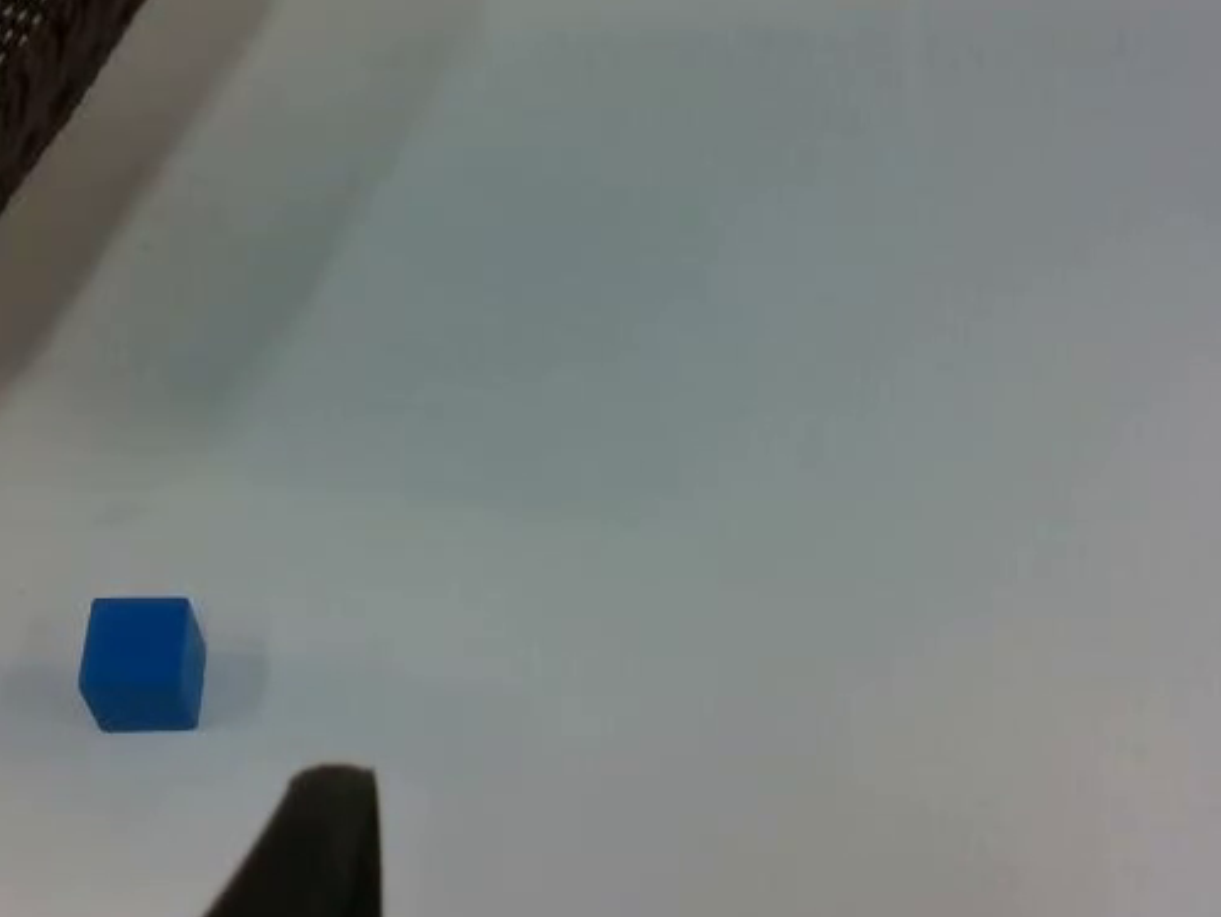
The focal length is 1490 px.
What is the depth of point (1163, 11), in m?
0.652
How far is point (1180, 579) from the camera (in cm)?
46.9
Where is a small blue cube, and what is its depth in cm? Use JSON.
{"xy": [140, 673], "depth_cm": 42.8}
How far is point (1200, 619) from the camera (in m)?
0.460
